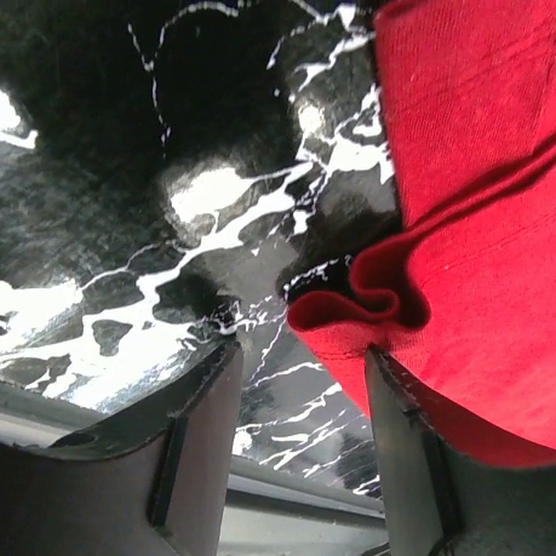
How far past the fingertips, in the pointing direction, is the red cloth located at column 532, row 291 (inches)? 1.4 in
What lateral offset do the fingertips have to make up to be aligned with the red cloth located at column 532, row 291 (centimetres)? right: 8.6 cm
